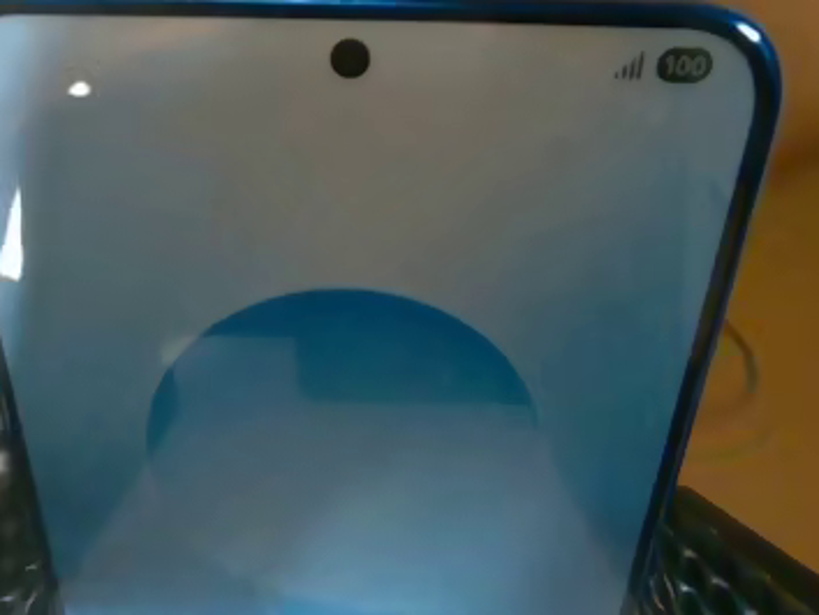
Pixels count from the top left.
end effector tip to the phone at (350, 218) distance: 4.4 cm
